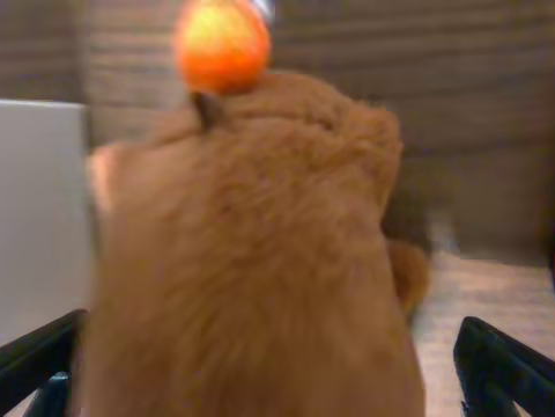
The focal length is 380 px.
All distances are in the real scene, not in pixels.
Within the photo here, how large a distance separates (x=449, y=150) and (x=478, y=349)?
0.057 metres

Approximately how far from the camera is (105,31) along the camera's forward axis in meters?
0.119

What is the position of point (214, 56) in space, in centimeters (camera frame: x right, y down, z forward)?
(-1.7, -4.0, 9.8)

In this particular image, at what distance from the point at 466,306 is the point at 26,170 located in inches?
5.57

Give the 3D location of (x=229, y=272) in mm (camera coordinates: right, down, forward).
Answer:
(-11, 14, 83)

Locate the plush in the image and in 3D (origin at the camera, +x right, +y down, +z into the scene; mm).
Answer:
[251,266], at (-6, 13, 84)

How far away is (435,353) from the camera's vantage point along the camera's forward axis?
4.95 inches

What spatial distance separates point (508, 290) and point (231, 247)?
90mm

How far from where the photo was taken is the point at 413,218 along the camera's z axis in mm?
117

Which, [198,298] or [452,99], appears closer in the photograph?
[198,298]

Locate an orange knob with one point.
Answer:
(222, 43)

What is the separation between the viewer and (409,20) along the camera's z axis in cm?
10.5

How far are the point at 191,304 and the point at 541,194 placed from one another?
0.103m

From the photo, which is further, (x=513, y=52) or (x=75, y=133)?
(x=75, y=133)

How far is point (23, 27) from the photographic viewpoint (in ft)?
0.402

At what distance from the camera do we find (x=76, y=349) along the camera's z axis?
8.2 centimetres

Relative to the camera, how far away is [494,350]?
7.6 centimetres

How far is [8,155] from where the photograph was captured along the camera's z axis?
0.102m

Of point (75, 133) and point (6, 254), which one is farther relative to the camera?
point (75, 133)
